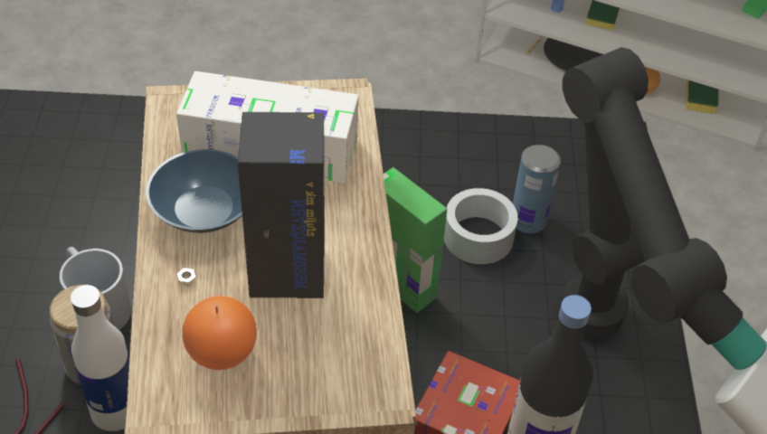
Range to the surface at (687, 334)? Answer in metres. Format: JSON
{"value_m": 2.29}
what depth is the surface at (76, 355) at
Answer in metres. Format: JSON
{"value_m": 1.26}
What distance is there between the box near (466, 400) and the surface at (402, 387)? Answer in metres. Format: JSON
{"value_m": 0.33}
